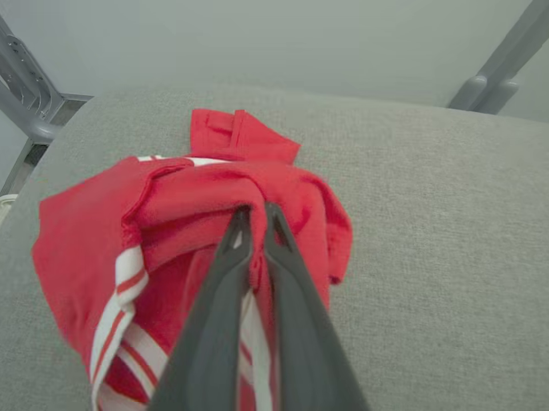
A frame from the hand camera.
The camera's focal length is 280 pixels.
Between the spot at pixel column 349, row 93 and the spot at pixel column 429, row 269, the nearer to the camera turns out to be the spot at pixel column 429, row 269.
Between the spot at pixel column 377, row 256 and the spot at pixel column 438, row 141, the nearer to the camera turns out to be the spot at pixel column 377, row 256.
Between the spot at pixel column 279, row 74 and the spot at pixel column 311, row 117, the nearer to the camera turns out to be the spot at pixel column 311, row 117.
